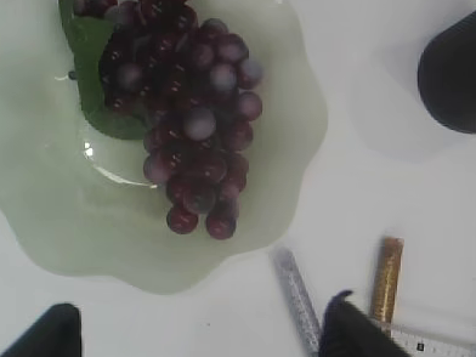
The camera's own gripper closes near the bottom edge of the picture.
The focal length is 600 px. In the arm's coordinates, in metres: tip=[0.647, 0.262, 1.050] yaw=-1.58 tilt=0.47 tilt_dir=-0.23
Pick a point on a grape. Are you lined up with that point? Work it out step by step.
Grape: pixel (181, 220)
Spot straight below the gripper: (153, 275)
Gap right in the picture ≈ 0.016 m
Gap up in the picture ≈ 0.032 m
Picture right, in the arm's axes = (cos(yaw), sin(yaw)) = (cos(-1.58), sin(-1.58)) = (-0.009, -1.000)
Picture up, in the arm's axes = (-sin(yaw), cos(yaw)) = (1.000, -0.009)
Move = gap right × picture right + gap up × picture up = 0.016 × (-0.009, -1.000) + 0.032 × (1.000, -0.009) = (0.032, -0.016) m
New position = tip + move = (0.647, 0.262) + (0.032, -0.016) = (0.679, 0.246) m
Distance to move = √(0.032² + (-0.016)²) = 0.036 m
Lined up (within 0.02 m)? 0.036 ≥ 0.02, so no
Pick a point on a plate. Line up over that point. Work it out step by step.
Plate: pixel (84, 213)
Spot straight below the gripper: (153, 275)
Gap right in the picture ≈ -0.042 m
Gap up in the picture ≈ 0.038 m
Picture right, in the arm's axes = (cos(yaw), sin(yaw)) = (cos(-1.58), sin(-1.58)) = (-0.009, -1.000)
Picture up, in the arm's axes = (-sin(yaw), cos(yaw)) = (1.000, -0.009)
Move = gap right × picture right + gap up × picture up = -0.042 × (-0.009, -1.000) + 0.038 × (1.000, -0.009) = (0.038, 0.042) m
New position = tip + move = (0.647, 0.262) + (0.038, 0.042) = (0.685, 0.304) m
Distance to move = √(0.038² + 0.042²) = 0.057 m
Already lined up (within 0.02 m)? 0.057 ≥ 0.02, so no
